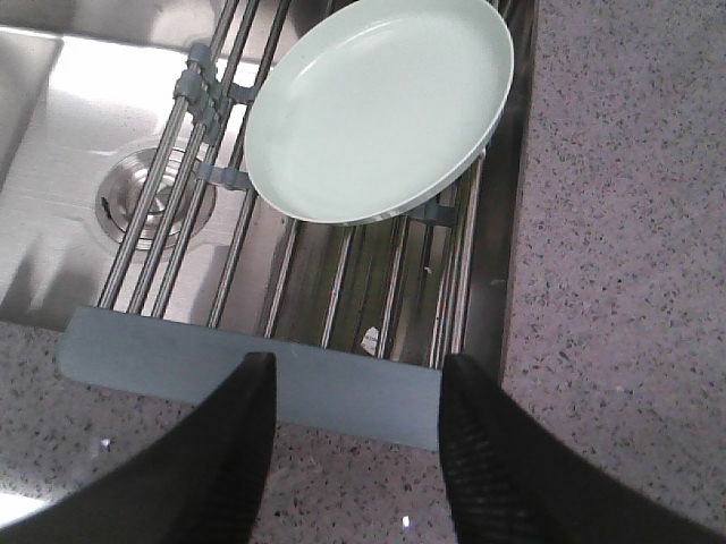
**I want to know how far pixel (20, 74) is from the camera. I need it in cm. Round it. Answer in JSON.**
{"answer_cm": 56}

**Compute the depth of pixel (47, 264) in camera coordinates. I need it in cm. Round it. Answer in JSON.**
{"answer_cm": 48}

**I want to know how far pixel (599, 458) is from the camera. I need it in cm. Round it. Answer in JSON.**
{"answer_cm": 24}

